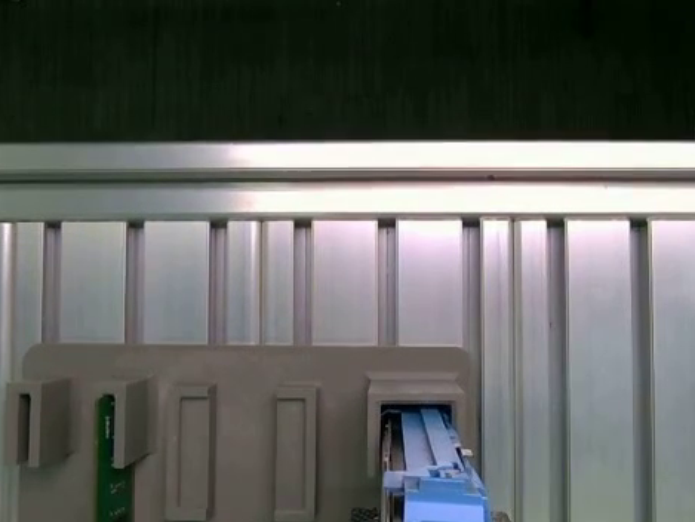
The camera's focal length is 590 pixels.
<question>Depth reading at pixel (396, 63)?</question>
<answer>roughly 1.069 meters</answer>
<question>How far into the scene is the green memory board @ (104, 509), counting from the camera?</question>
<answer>roughly 0.249 meters</answer>
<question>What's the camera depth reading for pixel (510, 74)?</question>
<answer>roughly 1.054 meters</answer>
